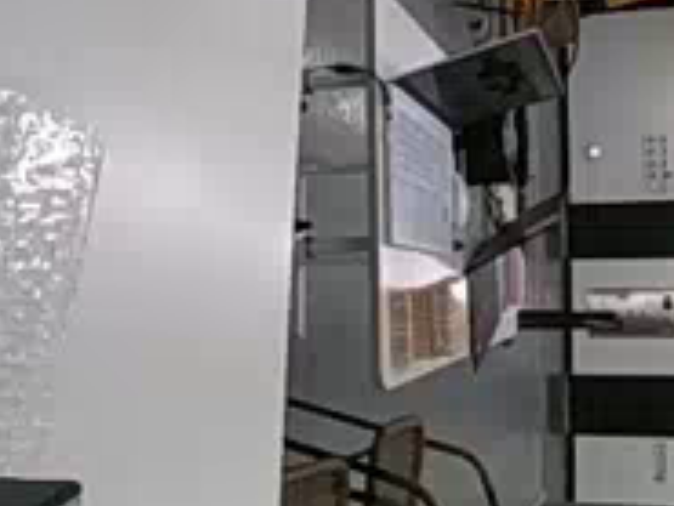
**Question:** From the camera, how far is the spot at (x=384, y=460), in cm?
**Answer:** 194.4 cm or so.

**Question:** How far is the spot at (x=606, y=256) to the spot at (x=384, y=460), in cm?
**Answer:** It comes to 594.2 cm.

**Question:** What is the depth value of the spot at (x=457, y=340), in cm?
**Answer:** 115.3 cm from the camera.

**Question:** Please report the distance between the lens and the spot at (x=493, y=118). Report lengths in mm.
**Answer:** That's 1534 mm.

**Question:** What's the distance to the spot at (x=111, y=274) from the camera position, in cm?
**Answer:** It's roughly 41.5 cm from the lens.

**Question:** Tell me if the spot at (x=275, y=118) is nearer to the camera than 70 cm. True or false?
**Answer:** True

